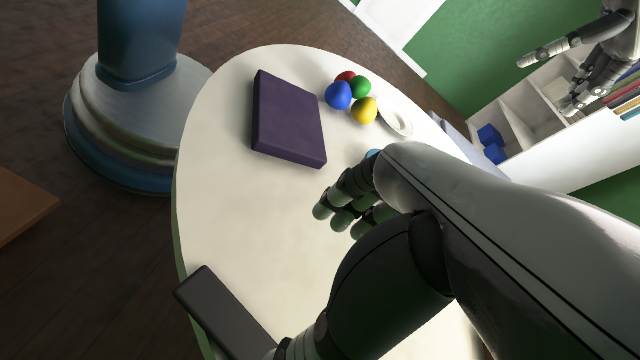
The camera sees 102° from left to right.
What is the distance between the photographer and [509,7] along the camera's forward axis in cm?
351.9

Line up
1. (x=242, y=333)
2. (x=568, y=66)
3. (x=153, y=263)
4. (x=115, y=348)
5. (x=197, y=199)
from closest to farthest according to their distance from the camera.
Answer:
(x=242, y=333) < (x=197, y=199) < (x=115, y=348) < (x=153, y=263) < (x=568, y=66)

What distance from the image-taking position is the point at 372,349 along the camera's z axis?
0.109 m

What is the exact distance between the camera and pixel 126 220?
94.8 cm

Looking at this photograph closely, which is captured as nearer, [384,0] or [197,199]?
[197,199]

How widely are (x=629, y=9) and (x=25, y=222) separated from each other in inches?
57.34

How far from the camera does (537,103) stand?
13.003 ft

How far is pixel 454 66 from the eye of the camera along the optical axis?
163.34 inches

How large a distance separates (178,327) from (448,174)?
1.056 metres

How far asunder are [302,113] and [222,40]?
1627 millimetres

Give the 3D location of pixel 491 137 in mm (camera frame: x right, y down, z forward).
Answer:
(2632, -652, 3987)

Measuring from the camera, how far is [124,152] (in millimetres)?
851

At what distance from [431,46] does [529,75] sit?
1.447 m

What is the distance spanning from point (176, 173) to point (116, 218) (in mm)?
765

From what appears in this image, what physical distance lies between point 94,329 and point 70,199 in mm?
437

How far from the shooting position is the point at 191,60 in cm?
112.8

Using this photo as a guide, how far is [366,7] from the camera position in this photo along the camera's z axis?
12.808 ft

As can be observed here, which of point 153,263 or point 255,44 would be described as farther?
point 255,44

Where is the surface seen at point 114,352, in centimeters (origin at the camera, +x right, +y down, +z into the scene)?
(-60.2, 50.5, 76.1)

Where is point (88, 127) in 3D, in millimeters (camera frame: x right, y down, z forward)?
(-738, -167, 828)

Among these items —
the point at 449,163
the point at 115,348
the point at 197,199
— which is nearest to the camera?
the point at 449,163

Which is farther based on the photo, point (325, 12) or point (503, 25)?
point (503, 25)

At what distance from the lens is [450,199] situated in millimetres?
95
